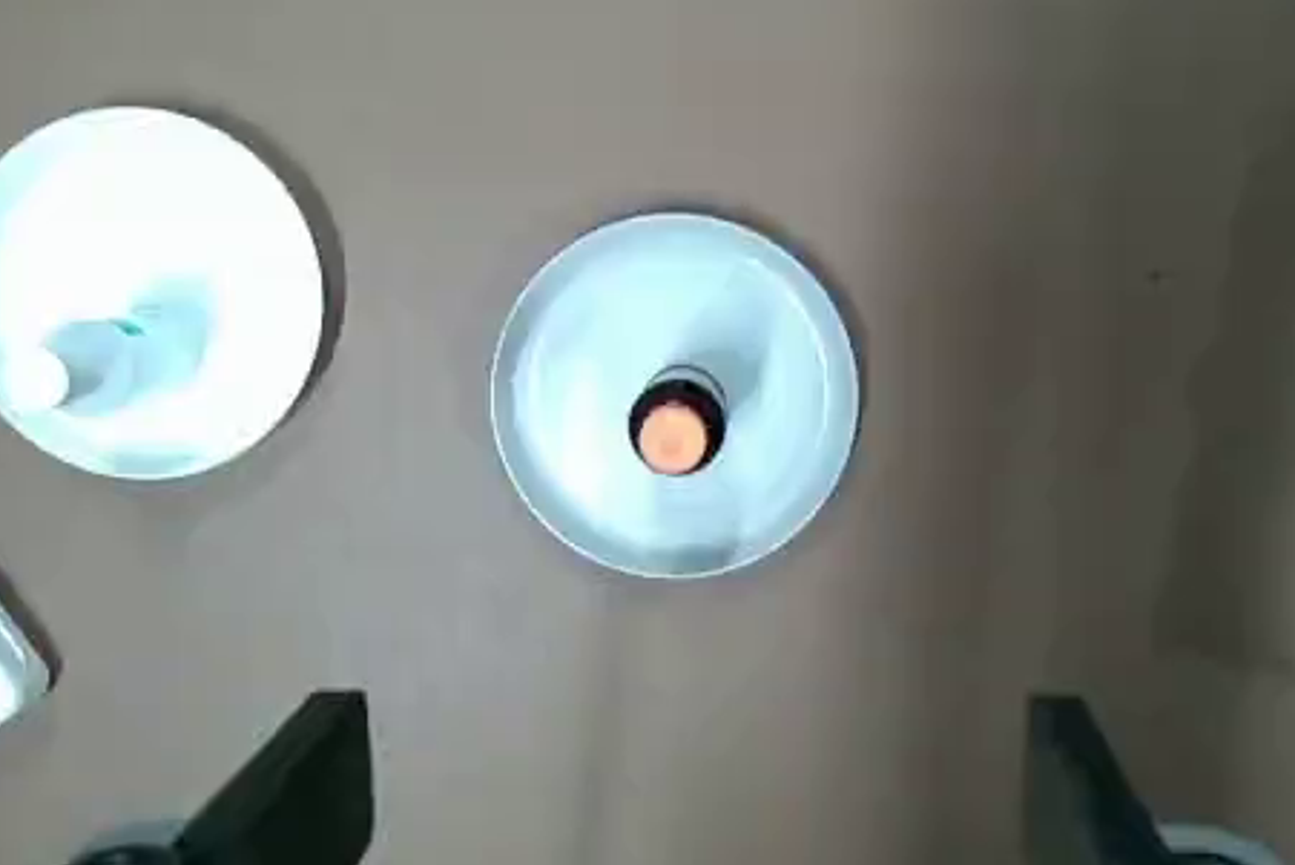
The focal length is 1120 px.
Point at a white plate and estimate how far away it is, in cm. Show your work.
Position in the image: (664, 291)
Edge pixels: (492, 395), (859, 395)
Apparent span = 859 - 492 = 367 px
True span ~ 18.5 cm
Depth = focal length * true span / apparent span = 1120 * 18.5 / 367 = 56.5 cm
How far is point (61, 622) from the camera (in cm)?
58.2
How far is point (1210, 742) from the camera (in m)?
0.60
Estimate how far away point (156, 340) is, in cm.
53.9
